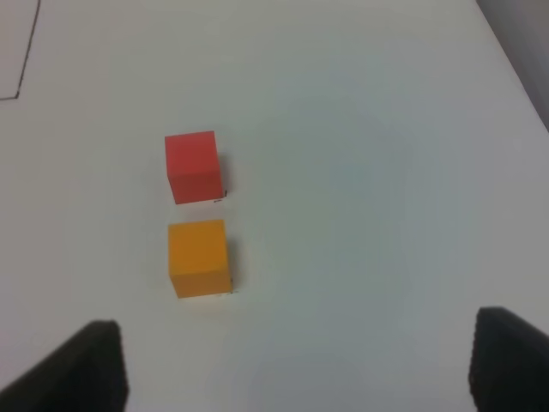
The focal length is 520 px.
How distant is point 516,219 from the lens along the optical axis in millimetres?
409

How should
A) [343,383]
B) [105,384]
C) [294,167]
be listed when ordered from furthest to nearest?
[294,167]
[343,383]
[105,384]

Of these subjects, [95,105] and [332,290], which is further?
[95,105]

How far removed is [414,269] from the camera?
0.388 meters

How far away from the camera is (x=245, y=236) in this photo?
408 mm

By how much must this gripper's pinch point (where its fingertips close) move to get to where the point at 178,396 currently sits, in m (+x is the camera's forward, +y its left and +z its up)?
(0.220, 0.066, -0.091)

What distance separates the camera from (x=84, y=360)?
9.7 cm

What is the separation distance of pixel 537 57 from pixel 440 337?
1.097ft

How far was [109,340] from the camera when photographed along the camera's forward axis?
109mm

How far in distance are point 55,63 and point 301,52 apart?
0.249 meters

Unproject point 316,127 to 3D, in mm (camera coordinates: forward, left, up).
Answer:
(471, -40, 75)

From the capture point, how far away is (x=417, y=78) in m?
0.504

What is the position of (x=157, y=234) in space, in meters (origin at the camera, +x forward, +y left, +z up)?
(0.411, 0.091, -0.020)

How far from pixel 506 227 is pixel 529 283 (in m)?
0.049

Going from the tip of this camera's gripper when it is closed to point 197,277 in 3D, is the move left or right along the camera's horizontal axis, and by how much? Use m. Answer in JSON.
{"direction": "left", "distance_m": 0.056}

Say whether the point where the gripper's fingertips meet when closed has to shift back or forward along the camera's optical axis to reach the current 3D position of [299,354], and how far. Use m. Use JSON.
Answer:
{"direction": "forward", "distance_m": 0.234}

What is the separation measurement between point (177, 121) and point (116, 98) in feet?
0.226

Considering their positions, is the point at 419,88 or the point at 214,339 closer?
the point at 214,339

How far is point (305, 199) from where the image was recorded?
1.400 ft

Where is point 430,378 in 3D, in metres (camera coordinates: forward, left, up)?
(0.342, -0.103, -0.111)

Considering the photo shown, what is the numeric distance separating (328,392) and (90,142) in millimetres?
298

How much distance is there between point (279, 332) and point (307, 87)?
0.249m

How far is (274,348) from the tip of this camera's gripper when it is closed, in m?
0.245

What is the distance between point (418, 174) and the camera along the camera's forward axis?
43.8 centimetres

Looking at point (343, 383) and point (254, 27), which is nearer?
point (343, 383)

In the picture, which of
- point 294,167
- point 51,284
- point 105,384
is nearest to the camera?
point 105,384

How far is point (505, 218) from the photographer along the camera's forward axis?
410 millimetres
